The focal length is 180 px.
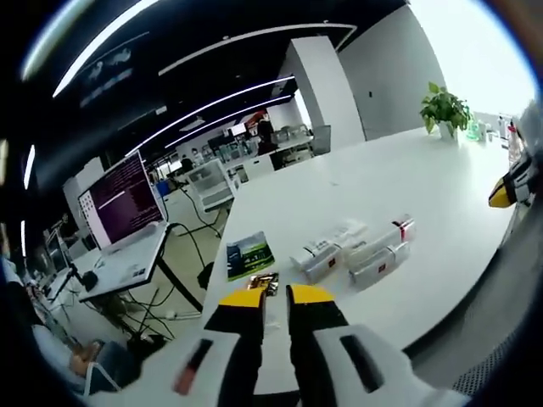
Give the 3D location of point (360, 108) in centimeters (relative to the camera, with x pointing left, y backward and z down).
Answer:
(-191.0, -326.7, -211.6)

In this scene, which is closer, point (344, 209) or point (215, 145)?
point (344, 209)

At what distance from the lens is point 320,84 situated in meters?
2.49

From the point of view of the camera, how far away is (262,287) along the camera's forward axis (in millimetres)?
329

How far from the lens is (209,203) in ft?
6.70

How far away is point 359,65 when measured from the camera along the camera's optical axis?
8.411ft

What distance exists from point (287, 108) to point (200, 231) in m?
4.59

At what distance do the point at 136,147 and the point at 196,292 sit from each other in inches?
191.69

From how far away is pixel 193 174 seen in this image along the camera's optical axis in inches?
74.20

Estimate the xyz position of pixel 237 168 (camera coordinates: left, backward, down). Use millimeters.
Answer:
(566, -2686, -544)

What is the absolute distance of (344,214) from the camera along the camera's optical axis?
0.46 m

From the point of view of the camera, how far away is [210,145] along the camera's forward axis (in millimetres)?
5126

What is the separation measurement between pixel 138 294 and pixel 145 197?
1577 mm

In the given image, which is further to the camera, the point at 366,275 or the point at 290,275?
the point at 290,275

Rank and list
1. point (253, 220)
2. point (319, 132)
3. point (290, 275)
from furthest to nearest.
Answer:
1. point (319, 132)
2. point (253, 220)
3. point (290, 275)

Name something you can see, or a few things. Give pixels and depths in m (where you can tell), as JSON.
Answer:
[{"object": "potted plant", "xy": [445, 108]}, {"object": "monitor", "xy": [123, 203], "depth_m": 0.410}, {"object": "white table", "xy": [424, 178], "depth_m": 0.447}, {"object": "green packet", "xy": [249, 254], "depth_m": 0.440}, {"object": "red cap", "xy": [403, 227], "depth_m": 0.276}]

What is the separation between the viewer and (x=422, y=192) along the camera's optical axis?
39.0 centimetres

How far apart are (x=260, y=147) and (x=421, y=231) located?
8.335ft
